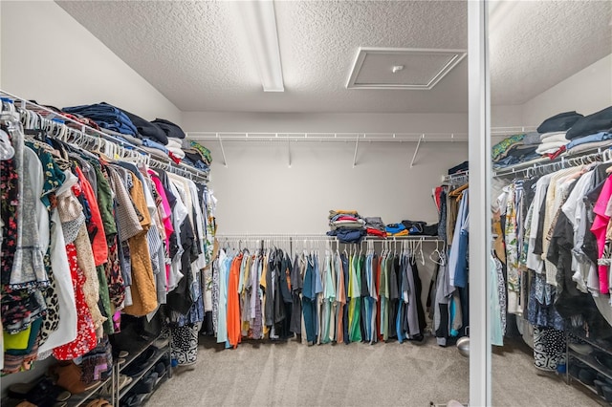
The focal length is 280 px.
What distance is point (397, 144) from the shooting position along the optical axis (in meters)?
3.31

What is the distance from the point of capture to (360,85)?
2551 mm

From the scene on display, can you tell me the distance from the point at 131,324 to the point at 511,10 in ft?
8.23

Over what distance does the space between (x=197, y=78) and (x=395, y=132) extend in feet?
7.28

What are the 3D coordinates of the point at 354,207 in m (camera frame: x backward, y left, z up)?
(-3.31, -0.58, -0.05)

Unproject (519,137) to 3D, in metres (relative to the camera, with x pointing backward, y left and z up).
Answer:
(-0.53, -0.41, 0.13)

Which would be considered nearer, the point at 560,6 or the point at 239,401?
the point at 560,6

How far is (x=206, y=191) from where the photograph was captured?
2416mm

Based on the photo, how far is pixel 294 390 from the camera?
81.5 inches

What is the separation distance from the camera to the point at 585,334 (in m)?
0.40

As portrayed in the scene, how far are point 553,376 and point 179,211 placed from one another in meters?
1.84

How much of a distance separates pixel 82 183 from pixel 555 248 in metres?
1.45

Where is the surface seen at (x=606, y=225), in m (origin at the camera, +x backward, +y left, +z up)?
(-0.37, -0.41, -0.03)

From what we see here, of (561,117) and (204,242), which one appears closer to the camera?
(561,117)

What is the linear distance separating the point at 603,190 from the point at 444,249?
2.78 meters

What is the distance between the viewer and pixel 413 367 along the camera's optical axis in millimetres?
2385

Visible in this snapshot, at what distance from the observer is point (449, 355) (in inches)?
101

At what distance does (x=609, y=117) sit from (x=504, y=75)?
0.83 feet

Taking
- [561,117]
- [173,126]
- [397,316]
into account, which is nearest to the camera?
[561,117]

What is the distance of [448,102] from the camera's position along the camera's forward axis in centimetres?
294

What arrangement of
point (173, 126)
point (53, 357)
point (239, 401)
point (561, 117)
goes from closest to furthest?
1. point (561, 117)
2. point (53, 357)
3. point (239, 401)
4. point (173, 126)

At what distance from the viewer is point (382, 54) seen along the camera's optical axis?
203 cm

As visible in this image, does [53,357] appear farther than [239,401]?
No
